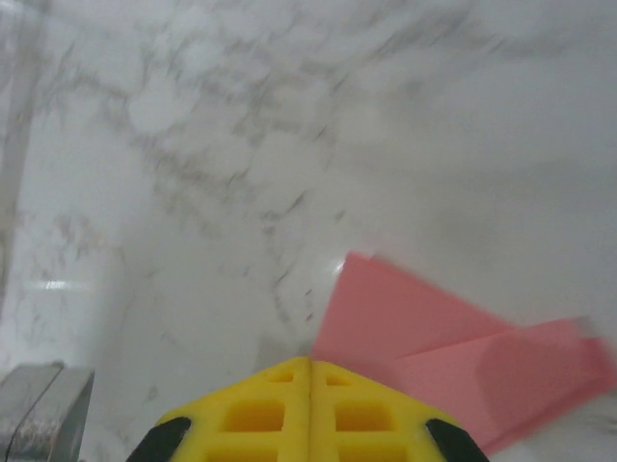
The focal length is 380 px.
camera-nearest of pixel (471, 40) and pixel (3, 222): pixel (471, 40)
depth to pixel (540, 136) (cm): 11
pixel (453, 349) distance from lens (cm): 12
pixel (219, 234) distance from lens (cm): 20
